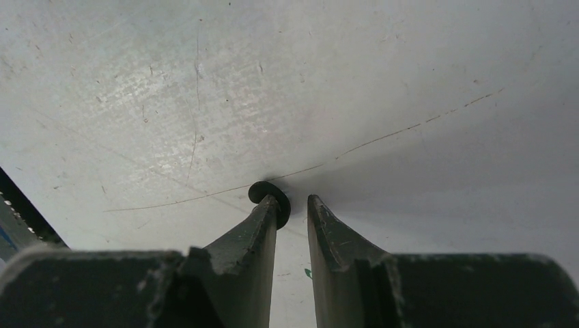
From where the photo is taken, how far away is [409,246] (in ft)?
0.47

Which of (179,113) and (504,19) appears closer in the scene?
(504,19)

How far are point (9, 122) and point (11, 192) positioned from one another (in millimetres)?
98

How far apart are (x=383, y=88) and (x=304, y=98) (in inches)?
1.28

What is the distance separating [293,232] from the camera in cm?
16.8

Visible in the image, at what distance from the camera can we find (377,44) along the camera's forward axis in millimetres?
106

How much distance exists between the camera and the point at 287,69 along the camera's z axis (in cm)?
12.2

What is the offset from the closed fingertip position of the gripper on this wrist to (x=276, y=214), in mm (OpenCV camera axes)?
(-7, 7, 0)

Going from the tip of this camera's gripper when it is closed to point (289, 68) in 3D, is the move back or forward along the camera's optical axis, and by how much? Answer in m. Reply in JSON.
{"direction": "back", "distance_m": 0.028}

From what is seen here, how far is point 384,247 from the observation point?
0.15m

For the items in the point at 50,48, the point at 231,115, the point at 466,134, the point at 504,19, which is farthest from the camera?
the point at 50,48

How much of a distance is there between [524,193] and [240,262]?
0.368 ft

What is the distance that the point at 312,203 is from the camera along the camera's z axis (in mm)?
133

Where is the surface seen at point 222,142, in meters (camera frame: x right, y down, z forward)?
(-0.036, -0.011, 0.153)

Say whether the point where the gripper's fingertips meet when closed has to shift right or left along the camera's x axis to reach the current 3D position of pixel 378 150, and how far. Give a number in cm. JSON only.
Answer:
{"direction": "right", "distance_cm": 3.8}

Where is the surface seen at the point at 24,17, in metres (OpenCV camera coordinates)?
(-0.145, -0.080, 0.158)

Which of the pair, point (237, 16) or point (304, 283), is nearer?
point (237, 16)

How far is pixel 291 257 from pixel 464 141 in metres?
0.12

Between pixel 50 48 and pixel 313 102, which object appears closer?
pixel 313 102

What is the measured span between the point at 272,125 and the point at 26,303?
0.370 ft

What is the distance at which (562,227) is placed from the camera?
0.11 meters

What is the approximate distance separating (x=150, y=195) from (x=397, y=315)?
0.20 metres

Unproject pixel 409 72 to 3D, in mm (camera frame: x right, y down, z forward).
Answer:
(43, -34, 106)

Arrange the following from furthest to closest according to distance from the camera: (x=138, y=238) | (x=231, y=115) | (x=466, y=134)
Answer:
(x=138, y=238), (x=231, y=115), (x=466, y=134)

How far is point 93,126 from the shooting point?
0.18m

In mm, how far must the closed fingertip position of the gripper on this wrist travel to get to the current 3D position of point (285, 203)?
8

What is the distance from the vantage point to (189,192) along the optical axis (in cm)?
18.2
